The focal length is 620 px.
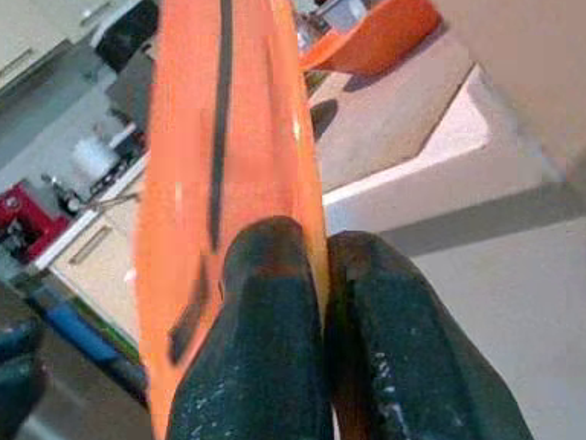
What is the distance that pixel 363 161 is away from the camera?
479 millimetres

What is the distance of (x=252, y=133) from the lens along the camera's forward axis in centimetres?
14.5

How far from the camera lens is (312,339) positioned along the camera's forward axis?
67 millimetres

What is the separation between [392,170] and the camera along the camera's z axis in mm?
420

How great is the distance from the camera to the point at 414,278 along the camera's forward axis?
3.07 inches

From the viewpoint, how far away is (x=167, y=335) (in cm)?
20.8

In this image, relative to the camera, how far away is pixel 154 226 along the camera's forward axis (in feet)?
0.74

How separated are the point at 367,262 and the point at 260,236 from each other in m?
0.01

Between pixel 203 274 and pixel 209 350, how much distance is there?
0.12 m

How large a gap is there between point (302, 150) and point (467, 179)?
282 mm

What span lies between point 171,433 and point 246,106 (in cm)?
9.6

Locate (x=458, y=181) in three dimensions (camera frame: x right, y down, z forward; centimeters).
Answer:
(9.5, -2.3, 36.2)

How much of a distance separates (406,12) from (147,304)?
0.44 metres

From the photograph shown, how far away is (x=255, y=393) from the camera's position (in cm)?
6.1

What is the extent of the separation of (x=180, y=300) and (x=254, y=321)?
5.34 inches

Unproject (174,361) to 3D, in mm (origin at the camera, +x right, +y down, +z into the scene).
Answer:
(-39, 46, 201)

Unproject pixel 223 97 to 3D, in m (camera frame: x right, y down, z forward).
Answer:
(-0.018, -0.032, 0.159)

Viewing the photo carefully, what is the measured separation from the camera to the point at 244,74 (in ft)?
0.47
